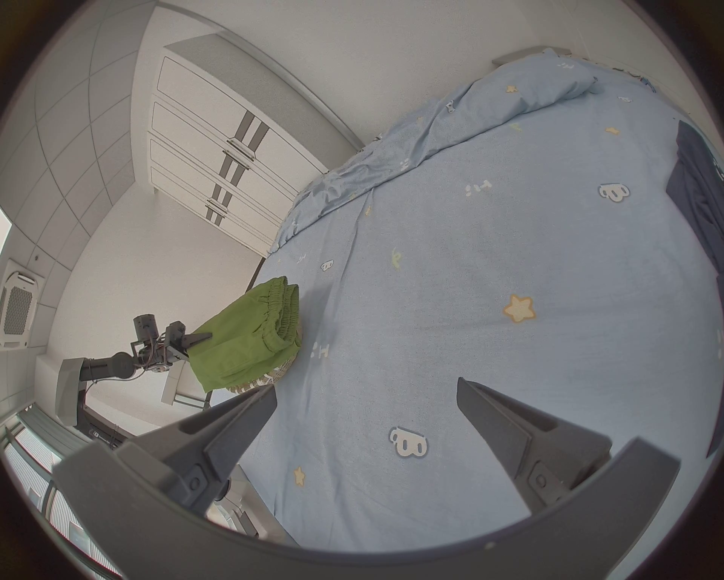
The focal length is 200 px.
<question>Need depth of point (411, 361) from the camera. Tell me briefly.</question>
<answer>Maybe 0.245 metres.</answer>
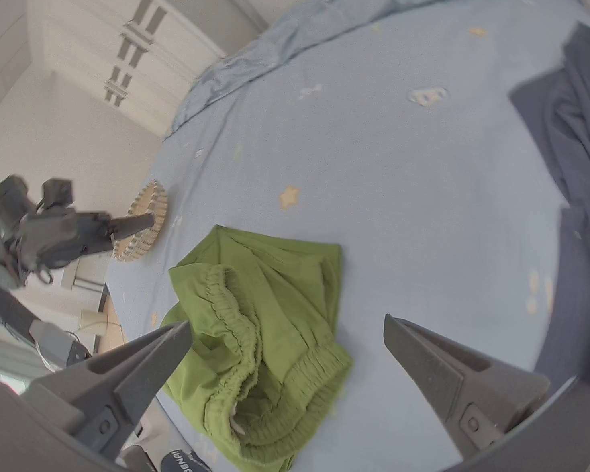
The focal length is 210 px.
<question>Need depth of point (246, 257) from the camera. Tell me briefly.</question>
<answer>Maybe 0.265 metres.</answer>
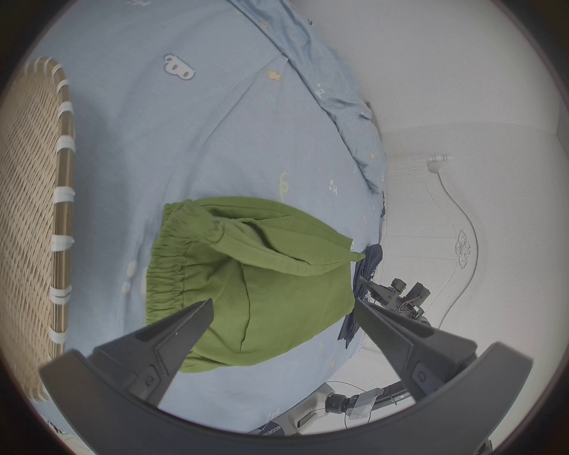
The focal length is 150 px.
<question>Need depth of point (202, 190) from the camera. Tell me briefly.</question>
<answer>Maybe 0.161 metres.</answer>
